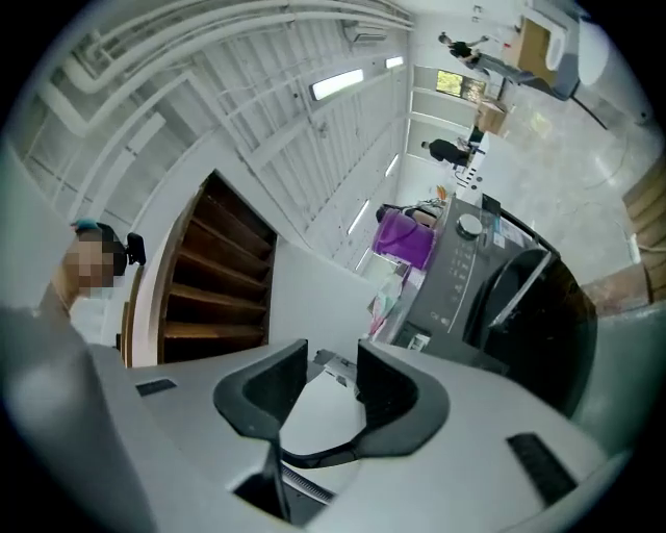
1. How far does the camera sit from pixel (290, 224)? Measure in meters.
2.140 meters
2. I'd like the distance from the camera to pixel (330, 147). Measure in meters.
2.315 meters
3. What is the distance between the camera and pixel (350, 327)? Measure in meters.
1.660 meters
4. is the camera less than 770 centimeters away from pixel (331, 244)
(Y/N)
Y
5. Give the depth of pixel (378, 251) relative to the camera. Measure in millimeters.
513 millimeters
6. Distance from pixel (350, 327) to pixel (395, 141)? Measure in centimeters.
554.7 centimeters
